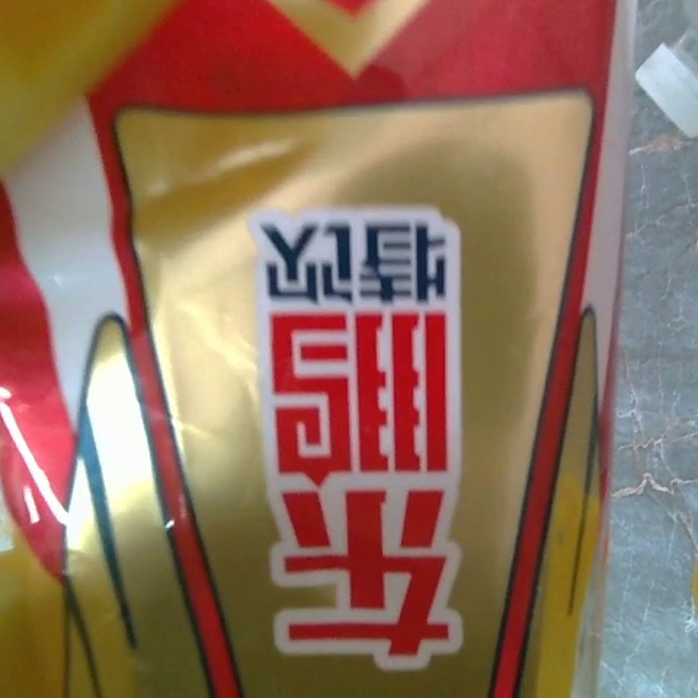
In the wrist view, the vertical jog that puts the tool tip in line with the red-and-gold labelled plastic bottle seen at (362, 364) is 4.6cm up.
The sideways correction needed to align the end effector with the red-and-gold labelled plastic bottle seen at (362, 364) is 0.5cm left.
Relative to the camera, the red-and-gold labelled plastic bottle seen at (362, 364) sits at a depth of 5.7cm.
